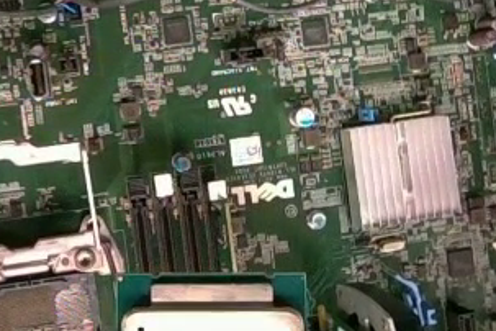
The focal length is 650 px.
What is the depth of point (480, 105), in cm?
28.1
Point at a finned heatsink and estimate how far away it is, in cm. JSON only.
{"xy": [400, 166], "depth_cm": 26.6}
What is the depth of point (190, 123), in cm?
26.9
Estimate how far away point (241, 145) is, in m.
0.27
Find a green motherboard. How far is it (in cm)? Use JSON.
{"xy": [211, 108], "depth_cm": 27.0}
